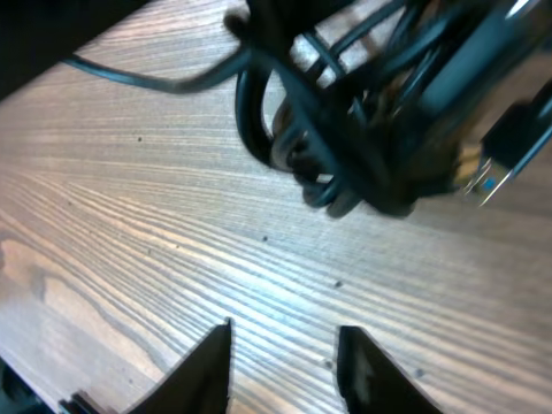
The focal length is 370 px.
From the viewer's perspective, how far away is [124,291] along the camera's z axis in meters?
0.324

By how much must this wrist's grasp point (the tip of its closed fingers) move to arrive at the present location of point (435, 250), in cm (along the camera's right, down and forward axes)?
(6.7, -1.6, 6.8)

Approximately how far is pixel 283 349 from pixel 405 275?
0.092 meters

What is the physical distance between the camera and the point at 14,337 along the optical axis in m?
0.511

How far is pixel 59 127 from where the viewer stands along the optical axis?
362 millimetres

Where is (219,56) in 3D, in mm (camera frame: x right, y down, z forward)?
(-34, -91, 227)

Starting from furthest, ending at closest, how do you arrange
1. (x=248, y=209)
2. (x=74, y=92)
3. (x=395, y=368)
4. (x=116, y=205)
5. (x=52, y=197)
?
(x=52, y=197), (x=74, y=92), (x=116, y=205), (x=248, y=209), (x=395, y=368)

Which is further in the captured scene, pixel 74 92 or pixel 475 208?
pixel 74 92

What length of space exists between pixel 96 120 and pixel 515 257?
317 millimetres

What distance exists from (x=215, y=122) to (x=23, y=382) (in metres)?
0.504

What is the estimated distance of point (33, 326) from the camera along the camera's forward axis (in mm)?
463

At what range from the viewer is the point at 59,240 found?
390 millimetres

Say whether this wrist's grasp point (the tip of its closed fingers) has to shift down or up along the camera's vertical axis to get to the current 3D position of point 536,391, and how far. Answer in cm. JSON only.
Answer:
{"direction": "down", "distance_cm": 3.9}

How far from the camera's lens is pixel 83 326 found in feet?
1.249

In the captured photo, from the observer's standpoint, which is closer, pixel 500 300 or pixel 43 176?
pixel 500 300

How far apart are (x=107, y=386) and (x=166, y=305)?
0.148 meters

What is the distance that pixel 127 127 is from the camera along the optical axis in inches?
11.55

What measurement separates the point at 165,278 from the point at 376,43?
0.718ft

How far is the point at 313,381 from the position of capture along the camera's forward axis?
213mm

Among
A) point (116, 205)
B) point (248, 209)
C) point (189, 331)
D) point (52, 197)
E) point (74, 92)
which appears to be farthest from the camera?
point (52, 197)

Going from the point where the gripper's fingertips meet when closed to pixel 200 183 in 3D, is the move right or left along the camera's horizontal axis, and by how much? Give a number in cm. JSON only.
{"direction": "left", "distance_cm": 5.3}

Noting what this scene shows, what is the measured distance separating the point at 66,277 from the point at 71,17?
387mm

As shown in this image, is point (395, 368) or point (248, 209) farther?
point (248, 209)

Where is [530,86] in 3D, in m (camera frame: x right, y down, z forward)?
(0.095, -0.045, 0.134)

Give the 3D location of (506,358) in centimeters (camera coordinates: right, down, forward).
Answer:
(9.5, 6.3, 15.0)

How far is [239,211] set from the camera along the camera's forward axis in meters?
0.231

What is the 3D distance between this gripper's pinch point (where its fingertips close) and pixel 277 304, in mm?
129
